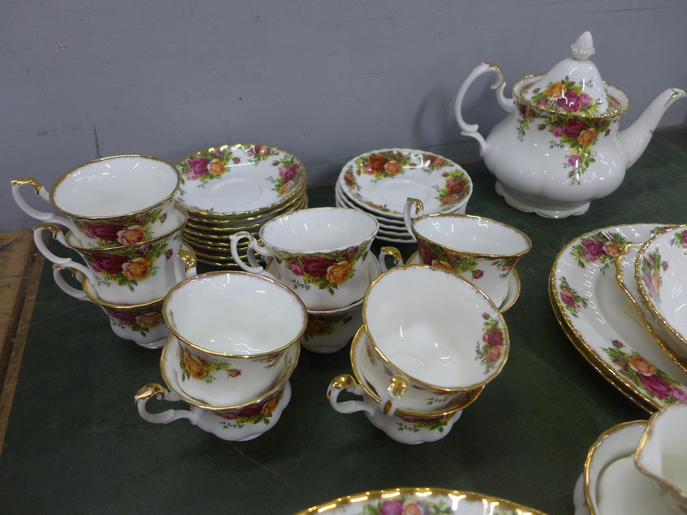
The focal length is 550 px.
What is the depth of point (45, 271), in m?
0.489
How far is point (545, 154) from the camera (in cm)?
51.7
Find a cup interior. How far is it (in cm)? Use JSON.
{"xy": [234, 313], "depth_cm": 38.1}
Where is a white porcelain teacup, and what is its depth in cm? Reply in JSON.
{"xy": [111, 200], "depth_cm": 42.8}
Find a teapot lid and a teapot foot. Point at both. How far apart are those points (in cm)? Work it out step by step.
Teapot lid: pixel (573, 85), depth ~ 49.3 cm
Teapot foot: pixel (538, 209), depth ~ 57.0 cm
Offset across the image ~ 10.4 cm
Depth offset = 57.0 - 49.3 = 7.7 cm
Straight-line distance = sqrt(offset across the image**2 + depth offset**2) = sqrt(10.4**2 + 7.7**2) = 12.9 cm
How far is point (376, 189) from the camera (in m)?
0.550
